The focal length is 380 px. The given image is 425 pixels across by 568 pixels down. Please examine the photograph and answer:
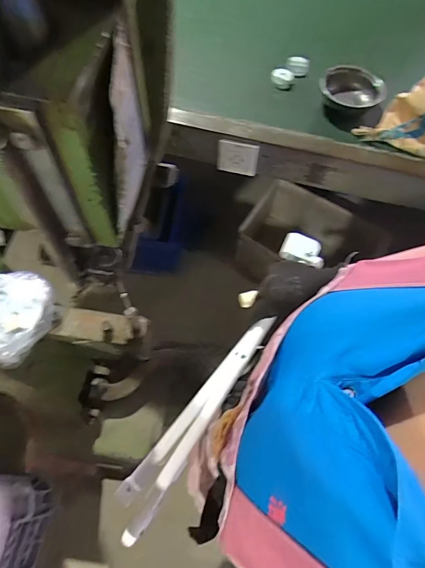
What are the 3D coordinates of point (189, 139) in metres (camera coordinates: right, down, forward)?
(-0.054, -0.345, 0.902)

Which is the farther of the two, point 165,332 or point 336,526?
point 165,332

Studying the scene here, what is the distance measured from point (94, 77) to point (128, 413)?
130.0 cm

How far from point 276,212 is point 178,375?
0.870 meters

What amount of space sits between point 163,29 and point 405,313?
10.34 inches

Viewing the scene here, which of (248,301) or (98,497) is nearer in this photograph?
(248,301)

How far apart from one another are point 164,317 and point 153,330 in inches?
3.51

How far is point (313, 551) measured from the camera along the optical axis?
7.82 inches

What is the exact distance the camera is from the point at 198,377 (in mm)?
1352

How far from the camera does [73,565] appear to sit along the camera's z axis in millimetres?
1167

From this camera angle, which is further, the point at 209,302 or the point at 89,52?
the point at 209,302

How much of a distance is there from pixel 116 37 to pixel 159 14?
0.299ft

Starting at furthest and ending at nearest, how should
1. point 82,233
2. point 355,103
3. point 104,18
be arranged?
point 355,103
point 82,233
point 104,18

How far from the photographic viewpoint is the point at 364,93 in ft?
2.981

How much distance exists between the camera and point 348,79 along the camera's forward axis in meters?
0.886

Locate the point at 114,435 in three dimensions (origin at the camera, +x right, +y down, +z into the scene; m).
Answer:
(-0.341, 0.528, 1.312)

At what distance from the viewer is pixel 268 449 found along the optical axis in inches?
9.75

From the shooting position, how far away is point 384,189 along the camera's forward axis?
0.851 metres

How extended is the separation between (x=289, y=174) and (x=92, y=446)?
109.7 cm

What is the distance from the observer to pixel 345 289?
303 millimetres

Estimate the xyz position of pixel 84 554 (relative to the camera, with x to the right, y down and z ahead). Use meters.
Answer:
(-0.405, 0.857, 1.196)

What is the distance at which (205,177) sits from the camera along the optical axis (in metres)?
1.712

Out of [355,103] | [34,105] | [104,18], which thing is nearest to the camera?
[34,105]
